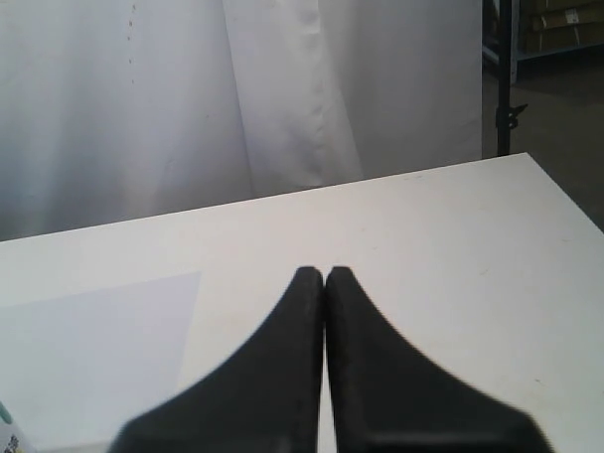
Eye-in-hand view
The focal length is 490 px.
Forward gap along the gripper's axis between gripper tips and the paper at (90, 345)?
12 inches
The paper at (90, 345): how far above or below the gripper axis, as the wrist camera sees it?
9 inches down
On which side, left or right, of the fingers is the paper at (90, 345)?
Left
